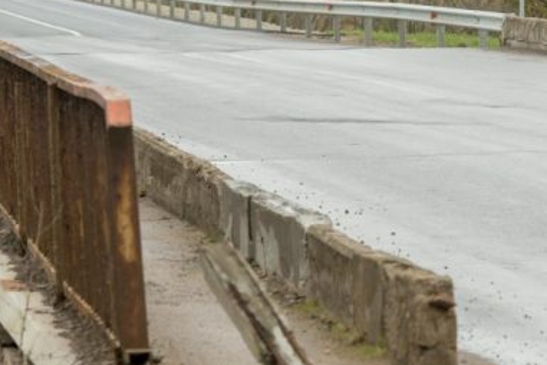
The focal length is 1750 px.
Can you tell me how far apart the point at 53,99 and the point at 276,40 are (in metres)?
28.4

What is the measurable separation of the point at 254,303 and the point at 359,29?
46242 millimetres

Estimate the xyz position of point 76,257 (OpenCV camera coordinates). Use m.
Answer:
(-0.88, 0.34, 7.94)

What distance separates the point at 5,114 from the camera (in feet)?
34.2

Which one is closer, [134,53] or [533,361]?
[533,361]

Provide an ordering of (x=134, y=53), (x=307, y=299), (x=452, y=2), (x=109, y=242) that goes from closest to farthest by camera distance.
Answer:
1. (x=109, y=242)
2. (x=307, y=299)
3. (x=134, y=53)
4. (x=452, y=2)

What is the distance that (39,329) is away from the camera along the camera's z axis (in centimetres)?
779

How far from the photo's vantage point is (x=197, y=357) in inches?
291

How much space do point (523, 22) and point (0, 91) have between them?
19383mm

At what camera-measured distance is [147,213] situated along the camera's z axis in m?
11.8

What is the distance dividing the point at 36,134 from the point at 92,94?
74.9 inches

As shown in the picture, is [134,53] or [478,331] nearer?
[478,331]

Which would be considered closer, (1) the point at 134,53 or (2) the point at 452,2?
(1) the point at 134,53

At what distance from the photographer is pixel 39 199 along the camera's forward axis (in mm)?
9079

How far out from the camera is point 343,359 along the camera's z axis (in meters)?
7.27

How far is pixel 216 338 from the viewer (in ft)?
25.6

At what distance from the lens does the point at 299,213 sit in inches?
342

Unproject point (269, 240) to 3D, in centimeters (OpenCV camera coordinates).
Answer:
(-2, 30, 900)

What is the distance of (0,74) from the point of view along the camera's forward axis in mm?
10711

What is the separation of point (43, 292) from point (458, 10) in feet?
80.4

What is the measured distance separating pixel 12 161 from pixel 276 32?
32.2 m

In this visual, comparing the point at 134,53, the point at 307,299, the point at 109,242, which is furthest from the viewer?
the point at 134,53

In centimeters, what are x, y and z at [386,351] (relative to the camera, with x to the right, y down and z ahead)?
(47, 70, 731)
